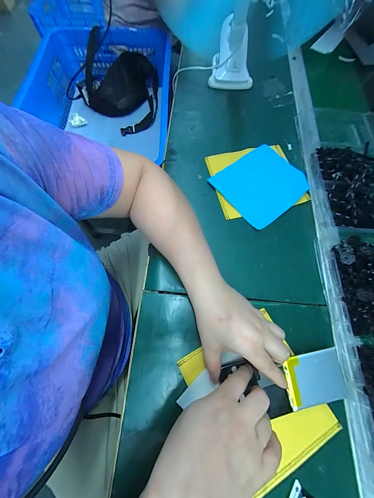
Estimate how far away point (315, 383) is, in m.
0.248
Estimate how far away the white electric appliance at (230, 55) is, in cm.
46.1
